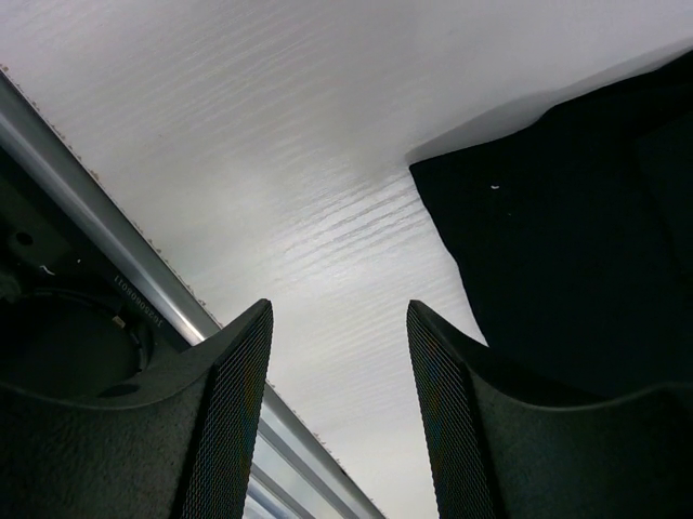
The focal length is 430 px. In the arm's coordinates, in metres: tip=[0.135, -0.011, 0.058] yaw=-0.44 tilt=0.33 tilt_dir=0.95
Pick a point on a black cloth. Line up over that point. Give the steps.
Black cloth: at (564, 216)
Where the gripper would land: (332, 243)
Error right in the picture ~ 0.101 m
Error up in the picture ~ 0.015 m
Picture right, in the arm's axes = (cos(yaw), sin(yaw)) = (cos(-0.44), sin(-0.44)) = (0.905, -0.426)
Picture up, in the arm's axes = (-sin(yaw), cos(yaw)) = (0.426, 0.905)
Move = error right * picture right + error up * picture up = 0.101 * (0.905, -0.426) + 0.015 * (0.426, 0.905) = (0.098, -0.029) m
Goal = tip + move = (0.135, -0.011) + (0.098, -0.029) = (0.233, -0.040) m
Length of the move = sqrt(0.098**2 + (-0.029)**2) = 0.102 m
Lined up already (within 0.02 m)? 0.102 >= 0.02, so no
